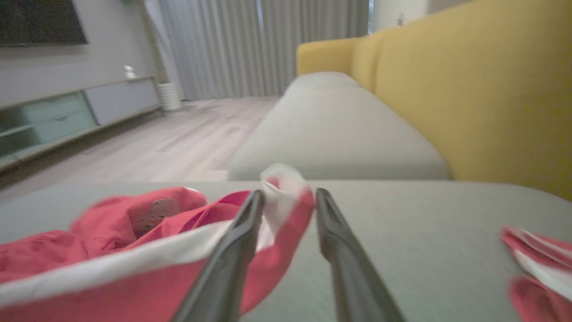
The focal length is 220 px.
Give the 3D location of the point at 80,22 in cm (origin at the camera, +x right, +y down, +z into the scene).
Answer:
(-194.9, -147.9, 195.4)

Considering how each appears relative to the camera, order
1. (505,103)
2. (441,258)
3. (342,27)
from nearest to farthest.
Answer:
1. (441,258)
2. (505,103)
3. (342,27)

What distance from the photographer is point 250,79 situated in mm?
3432

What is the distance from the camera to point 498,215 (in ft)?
0.91

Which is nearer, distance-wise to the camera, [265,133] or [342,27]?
[265,133]

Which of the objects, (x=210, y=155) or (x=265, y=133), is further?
(x=210, y=155)

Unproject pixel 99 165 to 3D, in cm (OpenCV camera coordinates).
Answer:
(-134.7, -9.9, 155.3)

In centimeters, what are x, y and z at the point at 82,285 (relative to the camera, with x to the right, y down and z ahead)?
(-14.1, 7.3, 14.5)

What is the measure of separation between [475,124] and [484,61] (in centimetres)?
12.5

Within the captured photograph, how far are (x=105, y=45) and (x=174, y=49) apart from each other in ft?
4.07

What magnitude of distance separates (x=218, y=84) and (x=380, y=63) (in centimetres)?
291.7

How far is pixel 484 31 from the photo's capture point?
43.5 centimetres

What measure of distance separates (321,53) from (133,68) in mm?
2267

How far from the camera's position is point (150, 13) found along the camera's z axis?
2.86 meters

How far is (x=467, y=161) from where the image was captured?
483 mm

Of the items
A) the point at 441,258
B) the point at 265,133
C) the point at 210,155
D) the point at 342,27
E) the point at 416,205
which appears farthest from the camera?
the point at 342,27

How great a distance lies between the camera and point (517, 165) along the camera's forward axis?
1.338ft

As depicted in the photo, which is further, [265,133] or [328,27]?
[328,27]

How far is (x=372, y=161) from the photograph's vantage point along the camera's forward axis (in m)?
0.51

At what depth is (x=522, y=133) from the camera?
0.38 metres

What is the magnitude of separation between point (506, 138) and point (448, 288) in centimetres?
38.5

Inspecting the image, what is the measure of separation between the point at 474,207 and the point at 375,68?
4.362 feet

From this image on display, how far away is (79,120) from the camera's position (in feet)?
5.81
